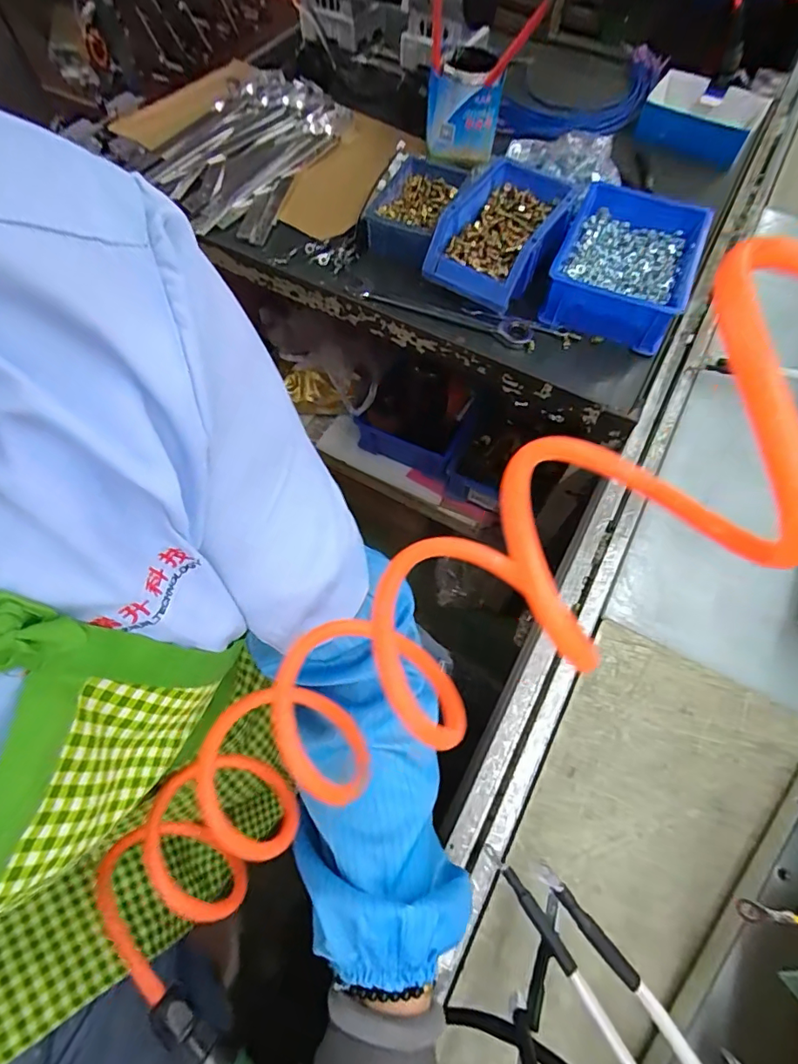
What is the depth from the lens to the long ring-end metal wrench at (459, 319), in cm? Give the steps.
Edges: (357, 297), (533, 334)
Physical size parallel to the image plane ≈ 21.7 cm
Size in pixels = √((533 - 357)² + (334 - 297)²) = 180 px
Focal length ≈ 490 px
Depth = focal length · physical size / size in pixels = 490 · 21.7 / 180 = 59.1 cm
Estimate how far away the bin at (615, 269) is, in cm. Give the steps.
Edges: (646, 193), (602, 339)
Physical size parallel to the image plane ≈ 18.0 cm
Size in pixels = √((646 - 602)² + (339 - 193)²) = 152 px
Depth = focal length · physical size / size in pixels = 490 · 18.0 / 152 = 58.0 cm
